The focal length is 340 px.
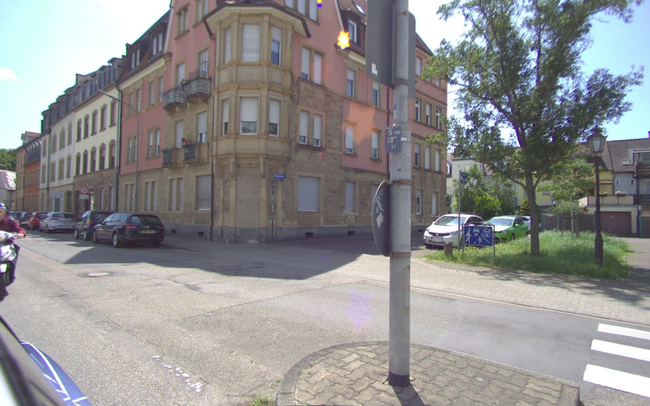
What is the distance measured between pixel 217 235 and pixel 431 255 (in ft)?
33.5

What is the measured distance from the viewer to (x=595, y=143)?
11910 mm

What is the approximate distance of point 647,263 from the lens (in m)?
11.0

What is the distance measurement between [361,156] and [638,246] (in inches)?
568

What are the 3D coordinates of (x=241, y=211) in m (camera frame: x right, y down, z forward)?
(-3.72, 0.44, 15.94)

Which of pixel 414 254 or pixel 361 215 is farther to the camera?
pixel 361 215

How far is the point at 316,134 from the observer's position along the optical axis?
18385mm

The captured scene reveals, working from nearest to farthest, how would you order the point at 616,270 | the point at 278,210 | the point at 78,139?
the point at 616,270 → the point at 278,210 → the point at 78,139

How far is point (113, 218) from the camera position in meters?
15.0

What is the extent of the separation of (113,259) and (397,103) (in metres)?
10.4

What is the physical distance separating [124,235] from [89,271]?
20.5 feet

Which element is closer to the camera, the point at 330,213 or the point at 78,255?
the point at 78,255

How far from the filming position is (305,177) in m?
17.9

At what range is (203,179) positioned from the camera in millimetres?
18216

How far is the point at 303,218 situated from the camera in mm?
17519

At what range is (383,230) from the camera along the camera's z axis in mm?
21909

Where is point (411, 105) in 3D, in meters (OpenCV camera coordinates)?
(0.70, -0.72, 2.59)

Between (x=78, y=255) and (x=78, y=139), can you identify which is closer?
(x=78, y=255)

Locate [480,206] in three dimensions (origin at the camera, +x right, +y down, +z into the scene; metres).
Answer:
(14.87, 0.46, 31.37)

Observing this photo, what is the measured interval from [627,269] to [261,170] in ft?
43.5

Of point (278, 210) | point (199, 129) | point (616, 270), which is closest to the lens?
point (616, 270)

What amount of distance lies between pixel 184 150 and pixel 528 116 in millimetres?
16692

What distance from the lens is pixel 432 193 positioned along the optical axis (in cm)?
2630
